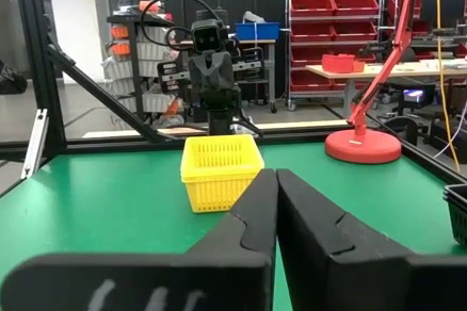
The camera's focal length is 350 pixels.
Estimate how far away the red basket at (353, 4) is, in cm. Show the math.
Actual size ≈ 50.4 cm
Edges: (335, 5), (378, 3)
Size in pixels = √((378 − 335)² + (5 − 3)²) = 43 px
Distance = focal length × actual size / size in pixels = 350 × 50.4 / 43 = 410.2 cm
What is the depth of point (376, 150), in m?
0.633
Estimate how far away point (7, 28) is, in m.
4.263
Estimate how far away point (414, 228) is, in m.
0.430
